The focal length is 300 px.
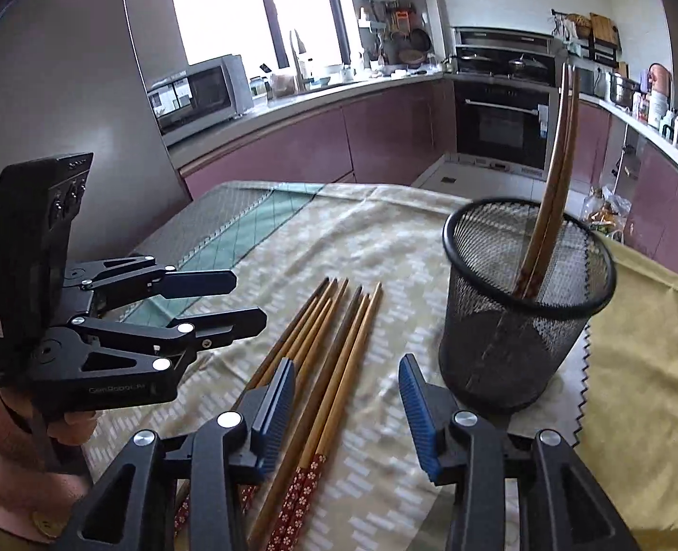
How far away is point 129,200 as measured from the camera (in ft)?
1.59

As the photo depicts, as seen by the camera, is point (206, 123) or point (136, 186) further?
point (206, 123)

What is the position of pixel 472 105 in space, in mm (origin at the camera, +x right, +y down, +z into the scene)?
(1016, -1336, 1825)

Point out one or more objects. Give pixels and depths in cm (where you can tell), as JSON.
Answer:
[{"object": "microwave", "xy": [199, 90], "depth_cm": 75.6}, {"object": "yellow cloth", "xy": [653, 392]}, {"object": "holder", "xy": [525, 306], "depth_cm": 8.9}]

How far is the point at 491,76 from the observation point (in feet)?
5.22

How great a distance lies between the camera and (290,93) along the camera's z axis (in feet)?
4.54

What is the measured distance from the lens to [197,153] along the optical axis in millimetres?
673

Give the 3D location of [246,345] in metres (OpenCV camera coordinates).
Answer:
(-0.075, 0.056, 0.224)

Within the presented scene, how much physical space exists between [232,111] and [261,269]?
853mm

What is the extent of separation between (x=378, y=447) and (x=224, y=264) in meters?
0.26

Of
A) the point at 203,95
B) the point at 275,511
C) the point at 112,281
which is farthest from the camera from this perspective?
the point at 203,95

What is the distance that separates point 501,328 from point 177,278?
19.4 centimetres

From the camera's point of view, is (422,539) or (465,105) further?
(465,105)

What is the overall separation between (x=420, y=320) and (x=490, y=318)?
10.6 centimetres

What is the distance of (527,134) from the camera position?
170.1 centimetres

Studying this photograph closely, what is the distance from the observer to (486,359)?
0.412 ft

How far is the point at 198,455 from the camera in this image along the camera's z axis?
2.33 inches

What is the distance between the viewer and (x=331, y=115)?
3.432 ft
